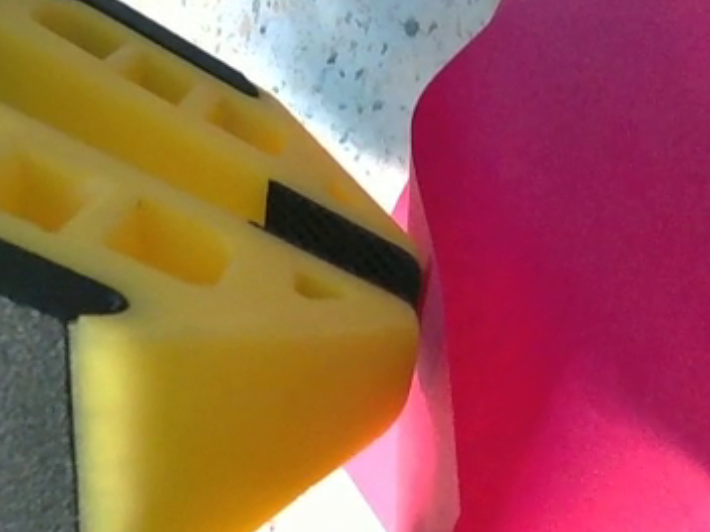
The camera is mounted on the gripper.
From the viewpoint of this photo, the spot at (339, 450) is 8 cm away.
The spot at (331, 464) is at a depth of 8 cm.
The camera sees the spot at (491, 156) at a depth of 13 cm.
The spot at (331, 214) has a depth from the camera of 10 cm.
